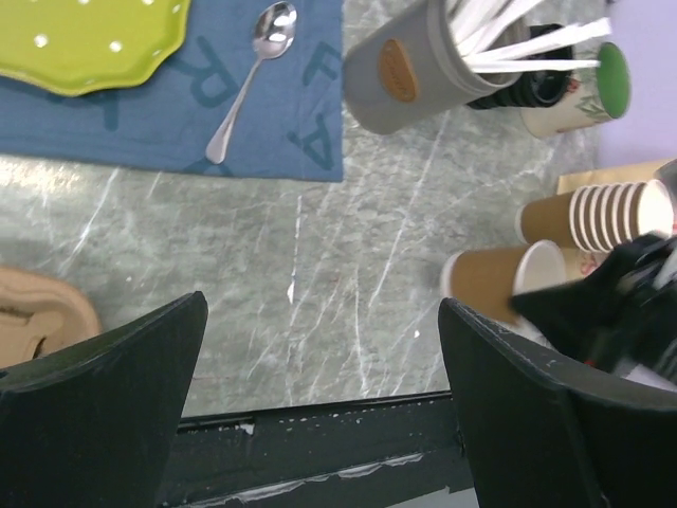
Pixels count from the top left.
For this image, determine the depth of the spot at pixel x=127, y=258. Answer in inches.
13.3
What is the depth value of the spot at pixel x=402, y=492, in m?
0.487
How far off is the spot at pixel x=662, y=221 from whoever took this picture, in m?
0.492
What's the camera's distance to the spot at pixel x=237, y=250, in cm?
38.8
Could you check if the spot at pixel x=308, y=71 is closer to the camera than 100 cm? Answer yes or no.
Yes
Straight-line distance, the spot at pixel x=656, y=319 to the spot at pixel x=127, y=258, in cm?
37.5
